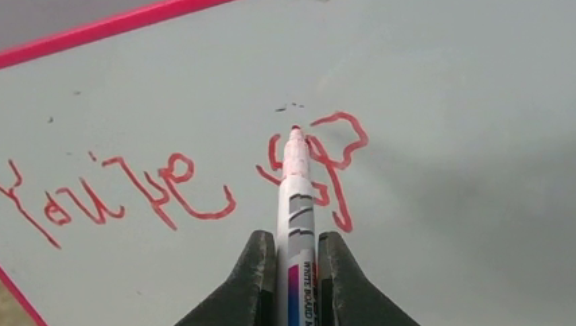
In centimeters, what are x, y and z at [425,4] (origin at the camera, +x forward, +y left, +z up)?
(17.3, -4.1, 4.7)

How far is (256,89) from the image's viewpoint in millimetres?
208

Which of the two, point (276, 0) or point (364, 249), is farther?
point (364, 249)

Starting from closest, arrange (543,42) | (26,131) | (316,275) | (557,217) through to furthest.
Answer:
(316,275) < (543,42) < (557,217) < (26,131)

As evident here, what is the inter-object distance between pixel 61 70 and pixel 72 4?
1.391ft

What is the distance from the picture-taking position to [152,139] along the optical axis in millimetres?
234

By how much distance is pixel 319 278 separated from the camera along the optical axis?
0.395 feet

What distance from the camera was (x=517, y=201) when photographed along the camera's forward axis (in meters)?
0.20

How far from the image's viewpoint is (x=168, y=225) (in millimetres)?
259

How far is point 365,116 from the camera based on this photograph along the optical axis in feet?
0.66

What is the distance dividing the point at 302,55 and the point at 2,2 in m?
0.51

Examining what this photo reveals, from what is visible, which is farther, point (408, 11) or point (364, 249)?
point (364, 249)

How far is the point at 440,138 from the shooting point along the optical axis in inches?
7.73

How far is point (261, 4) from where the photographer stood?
0.19 m

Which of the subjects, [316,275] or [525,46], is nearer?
[316,275]

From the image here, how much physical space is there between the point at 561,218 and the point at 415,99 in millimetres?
68

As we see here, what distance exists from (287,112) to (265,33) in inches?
1.16

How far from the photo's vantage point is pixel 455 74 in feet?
0.60

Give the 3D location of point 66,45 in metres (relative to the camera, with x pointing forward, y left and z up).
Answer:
(0.221, 0.082, 0.044)

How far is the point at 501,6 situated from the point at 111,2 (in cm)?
52.6

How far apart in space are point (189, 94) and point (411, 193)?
0.09m

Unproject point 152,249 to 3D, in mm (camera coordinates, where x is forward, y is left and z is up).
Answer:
(272, 63, -40)

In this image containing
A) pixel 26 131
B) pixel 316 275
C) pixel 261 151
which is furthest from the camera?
pixel 26 131
